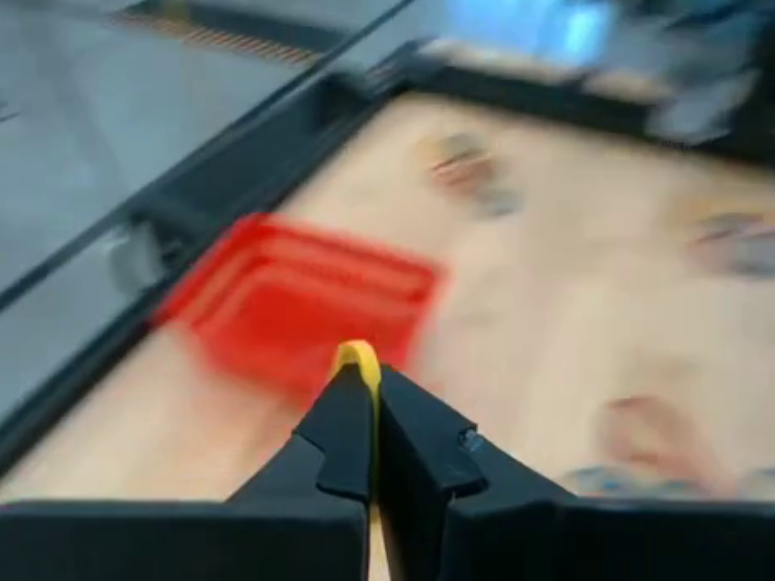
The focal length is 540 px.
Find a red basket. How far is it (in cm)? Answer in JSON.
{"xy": [291, 289], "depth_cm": 40.7}
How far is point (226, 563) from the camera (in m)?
0.034
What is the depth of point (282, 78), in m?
2.638
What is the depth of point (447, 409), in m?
0.082
